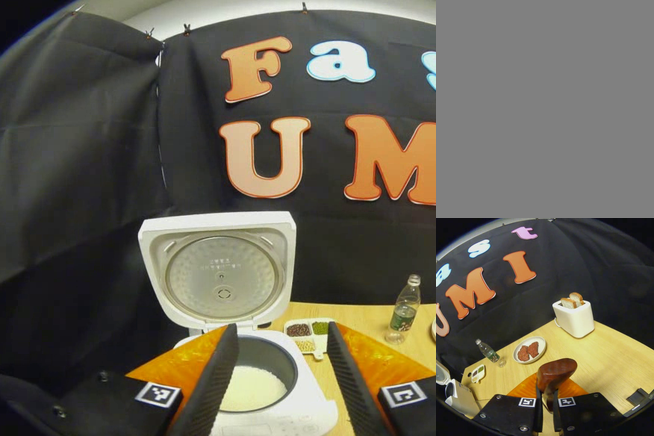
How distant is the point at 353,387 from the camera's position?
61mm

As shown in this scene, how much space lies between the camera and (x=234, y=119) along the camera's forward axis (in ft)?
2.620

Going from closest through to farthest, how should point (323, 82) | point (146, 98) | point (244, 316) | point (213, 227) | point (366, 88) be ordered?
point (213, 227) < point (244, 316) < point (366, 88) < point (323, 82) < point (146, 98)

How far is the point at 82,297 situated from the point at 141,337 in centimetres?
33.7

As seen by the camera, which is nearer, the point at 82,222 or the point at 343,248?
the point at 82,222

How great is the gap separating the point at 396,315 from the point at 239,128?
2.713ft

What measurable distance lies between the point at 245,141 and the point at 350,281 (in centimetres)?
68.7

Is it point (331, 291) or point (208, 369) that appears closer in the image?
point (208, 369)

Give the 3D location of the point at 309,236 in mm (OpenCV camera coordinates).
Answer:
(311, 71, 768)

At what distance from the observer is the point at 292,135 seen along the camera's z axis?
0.708 m

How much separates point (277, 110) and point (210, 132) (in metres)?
0.270

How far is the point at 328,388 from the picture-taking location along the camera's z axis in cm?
34.0

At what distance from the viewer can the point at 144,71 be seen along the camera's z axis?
80.9 cm

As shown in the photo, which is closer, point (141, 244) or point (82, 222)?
point (141, 244)

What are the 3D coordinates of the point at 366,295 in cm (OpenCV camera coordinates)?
(53.1, 32.5, 70.1)

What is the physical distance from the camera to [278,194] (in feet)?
2.598

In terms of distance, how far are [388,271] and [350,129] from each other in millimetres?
570

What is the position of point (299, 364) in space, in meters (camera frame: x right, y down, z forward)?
(0.114, 0.270, 0.300)

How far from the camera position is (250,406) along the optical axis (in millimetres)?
310

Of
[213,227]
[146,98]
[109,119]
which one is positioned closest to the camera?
[213,227]

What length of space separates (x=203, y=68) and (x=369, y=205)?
2.899 ft

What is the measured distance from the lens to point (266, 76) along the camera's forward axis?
27.52 inches

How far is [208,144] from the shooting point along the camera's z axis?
0.873 meters
